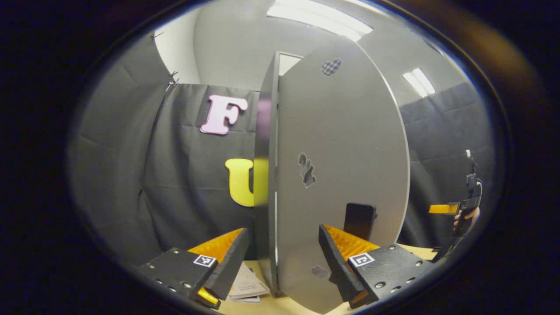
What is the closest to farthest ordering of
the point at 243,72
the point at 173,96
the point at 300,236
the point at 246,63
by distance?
the point at 300,236, the point at 173,96, the point at 246,63, the point at 243,72

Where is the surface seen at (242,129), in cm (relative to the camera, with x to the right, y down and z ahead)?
(-25.5, -23.4, 90.0)

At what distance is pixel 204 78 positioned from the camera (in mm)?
1895

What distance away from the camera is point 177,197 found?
0.592m

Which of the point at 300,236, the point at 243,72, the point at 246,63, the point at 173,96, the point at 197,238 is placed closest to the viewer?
the point at 300,236

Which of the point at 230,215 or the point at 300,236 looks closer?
the point at 300,236

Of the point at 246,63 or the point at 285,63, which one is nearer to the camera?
the point at 285,63

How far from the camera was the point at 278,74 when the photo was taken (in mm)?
363

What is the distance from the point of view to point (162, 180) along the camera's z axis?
0.564 m

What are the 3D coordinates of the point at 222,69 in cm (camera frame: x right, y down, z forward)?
(-98.3, -174.5, 175.4)

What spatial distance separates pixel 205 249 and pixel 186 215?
29.18 inches

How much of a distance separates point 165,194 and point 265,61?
90.54 inches

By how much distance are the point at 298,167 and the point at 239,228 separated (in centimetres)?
69.4

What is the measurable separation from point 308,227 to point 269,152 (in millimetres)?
202

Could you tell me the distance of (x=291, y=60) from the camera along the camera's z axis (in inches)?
15.71

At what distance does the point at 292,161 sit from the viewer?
11.21 inches

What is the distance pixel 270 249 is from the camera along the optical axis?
296 mm

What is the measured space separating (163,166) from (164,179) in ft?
0.274

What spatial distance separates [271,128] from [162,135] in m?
0.741

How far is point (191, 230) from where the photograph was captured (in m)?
0.582

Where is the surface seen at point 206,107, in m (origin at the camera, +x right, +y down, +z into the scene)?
(-0.509, -0.415, 0.808)

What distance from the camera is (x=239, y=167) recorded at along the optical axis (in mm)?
819

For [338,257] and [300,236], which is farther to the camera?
[300,236]
